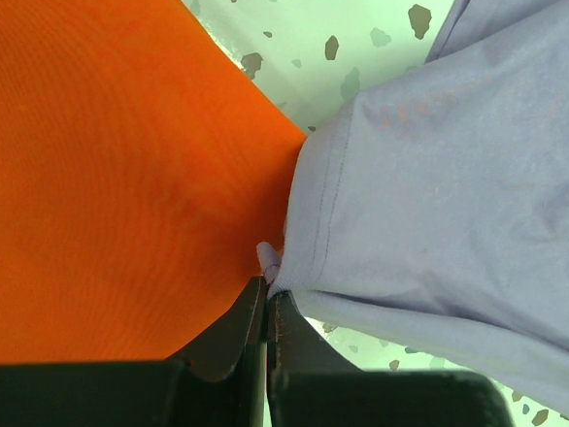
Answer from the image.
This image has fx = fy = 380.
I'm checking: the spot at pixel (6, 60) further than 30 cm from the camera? no
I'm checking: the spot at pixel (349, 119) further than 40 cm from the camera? no
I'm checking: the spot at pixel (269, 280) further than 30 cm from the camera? no
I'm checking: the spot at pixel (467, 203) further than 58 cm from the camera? no
